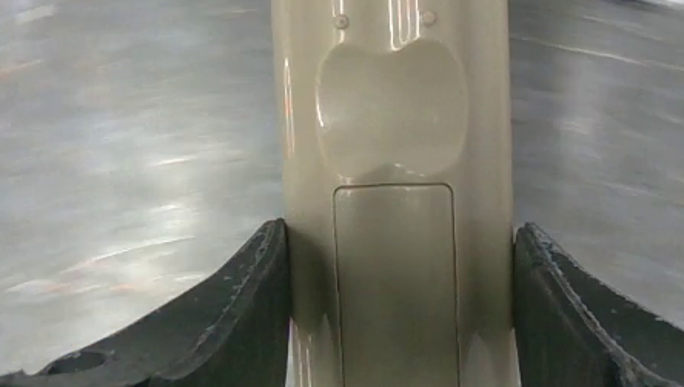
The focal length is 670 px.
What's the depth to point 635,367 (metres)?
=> 0.069
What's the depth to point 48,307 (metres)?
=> 0.219
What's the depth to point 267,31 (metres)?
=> 0.211
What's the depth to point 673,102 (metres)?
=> 0.200
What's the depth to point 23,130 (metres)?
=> 0.219
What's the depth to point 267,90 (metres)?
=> 0.211
